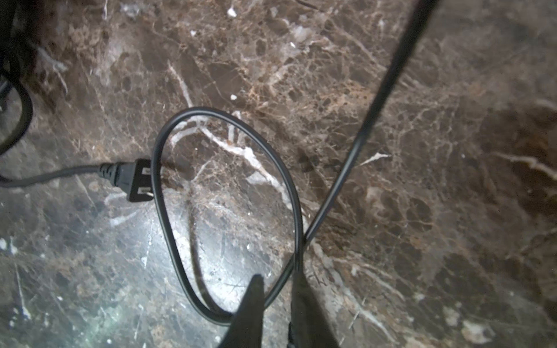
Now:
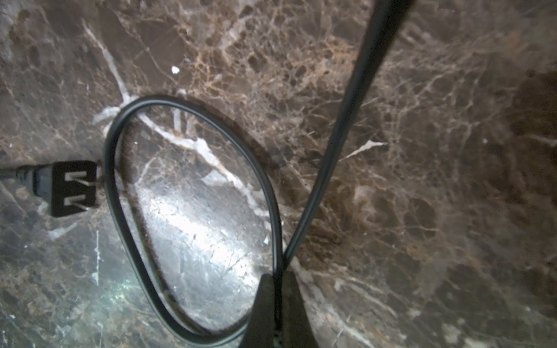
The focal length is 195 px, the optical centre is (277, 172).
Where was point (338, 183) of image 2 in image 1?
[354, 184]
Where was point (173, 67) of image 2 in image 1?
[232, 95]
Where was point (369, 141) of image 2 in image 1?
[377, 153]
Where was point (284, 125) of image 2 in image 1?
[313, 139]
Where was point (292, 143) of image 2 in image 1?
[319, 153]
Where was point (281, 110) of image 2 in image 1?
[311, 128]
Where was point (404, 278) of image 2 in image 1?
[409, 265]
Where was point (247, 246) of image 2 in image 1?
[279, 234]
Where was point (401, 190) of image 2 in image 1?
[403, 191]
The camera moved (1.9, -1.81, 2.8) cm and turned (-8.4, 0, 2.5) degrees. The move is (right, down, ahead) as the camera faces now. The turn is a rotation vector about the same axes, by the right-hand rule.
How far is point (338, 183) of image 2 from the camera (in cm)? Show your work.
Match in image 1: (354, 184)
Lens distortion: small
Corrected for the turn = (354, 184) rotated by (8.4, 0, -2.5) degrees = (354, 152)
Shift in y = 152 - 183 = -31 px
Pixels from centre = 152 - 172 = -20 px
Depth = (focal length × move down - pixels from centre × move ahead) / shift = (195 × (-1.81) - (-20) × 2.8) / (-31) = (-352.95 - (-56)) / (-31) = -296.95 / (-31) = 9.6 cm
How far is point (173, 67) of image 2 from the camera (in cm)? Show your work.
Match in image 1: (232, 95)
Lens distortion: small, but non-square pixels can throw off triangulation
Depth ≈ 10.0 cm
